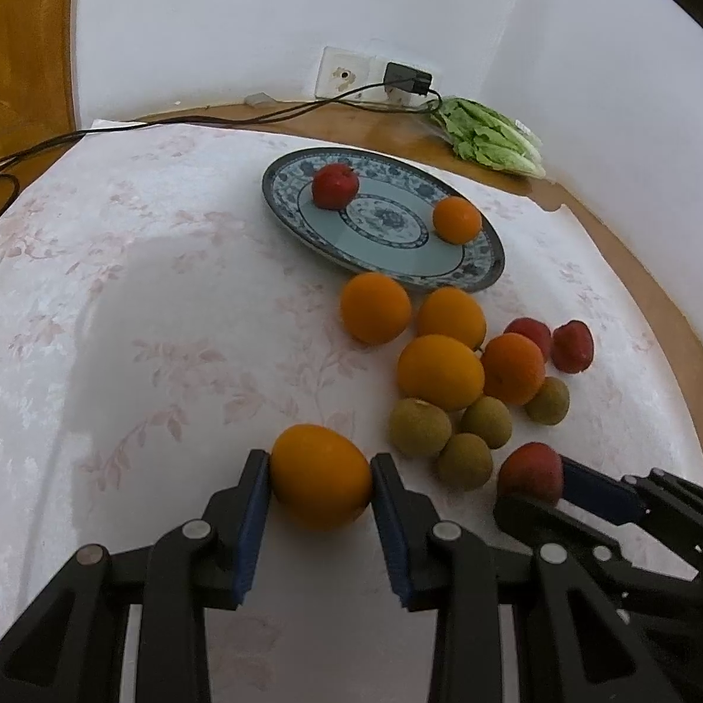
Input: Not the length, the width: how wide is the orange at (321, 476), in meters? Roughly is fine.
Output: 0.03 meters
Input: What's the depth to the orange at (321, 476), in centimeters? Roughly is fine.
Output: 10 centimeters
